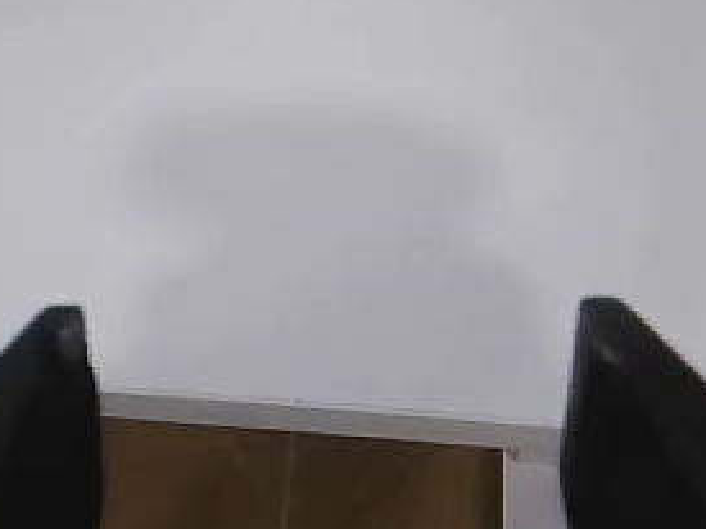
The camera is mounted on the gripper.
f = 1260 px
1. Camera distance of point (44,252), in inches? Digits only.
13.9
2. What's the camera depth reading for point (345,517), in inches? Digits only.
41.1
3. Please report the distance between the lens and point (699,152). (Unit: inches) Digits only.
14.8
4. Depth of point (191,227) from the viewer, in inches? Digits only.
14.1
